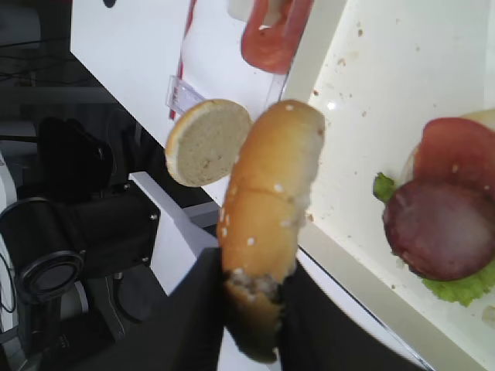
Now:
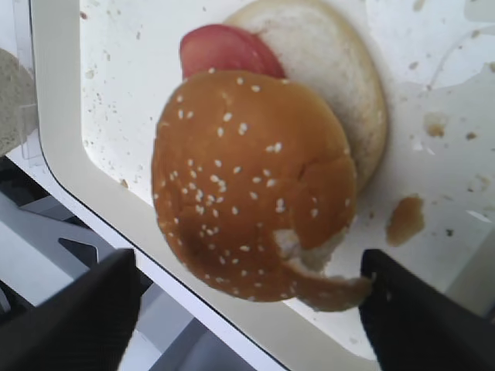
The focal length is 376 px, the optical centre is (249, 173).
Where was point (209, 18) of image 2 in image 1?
[440, 113]
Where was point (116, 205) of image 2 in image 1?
[306, 234]
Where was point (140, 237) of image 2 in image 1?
[328, 264]
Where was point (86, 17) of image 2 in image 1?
[317, 94]
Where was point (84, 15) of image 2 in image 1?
[316, 93]
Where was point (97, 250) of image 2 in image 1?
hidden
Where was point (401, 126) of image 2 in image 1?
out of view
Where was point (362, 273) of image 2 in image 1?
on the gripper
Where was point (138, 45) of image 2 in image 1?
[362, 120]
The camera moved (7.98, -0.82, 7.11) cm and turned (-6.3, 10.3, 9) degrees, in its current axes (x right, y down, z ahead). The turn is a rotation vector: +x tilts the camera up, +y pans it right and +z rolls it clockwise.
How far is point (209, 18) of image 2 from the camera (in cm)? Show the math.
In image 1: (440, 113)
Lens distortion: small
Without the rotation = (440, 113) rotated by (6.3, -10.3, -9) degrees = (351, 52)
Disparity in x = 351 - 209 = 142 px
Pixels from centre = 351 - 249 = 102 px
Depth = (focal length * move right - pixels from centre * move ahead) / disparity = (376 * 7.98 - 102 * 7.11) / 142 = (3000.48 - 725.22) / 142 = 2275.26 / 142 = 16.0 cm
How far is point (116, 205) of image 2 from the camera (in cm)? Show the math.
In image 1: (306, 234)
Lens distortion: small
Without the rotation = (306, 234) rotated by (6.3, -10.3, -9) degrees = (243, 188)
Disparity in x = 243 - 116 = 127 px
Pixels from centre = 243 - 249 = -6 px
Depth = (focal length * move right - pixels from centre * move ahead) / disparity = (376 * 7.98 - (-6) * 7.11) / 127 = (3000.48 - (-42.66)) / 127 = 3043.14 / 127 = 24.0 cm
